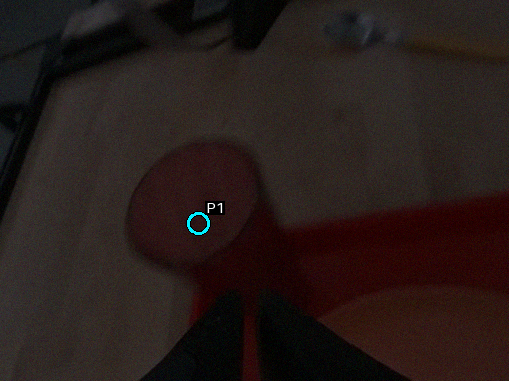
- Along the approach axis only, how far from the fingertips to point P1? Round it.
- 0.19 m
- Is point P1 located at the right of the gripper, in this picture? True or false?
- false
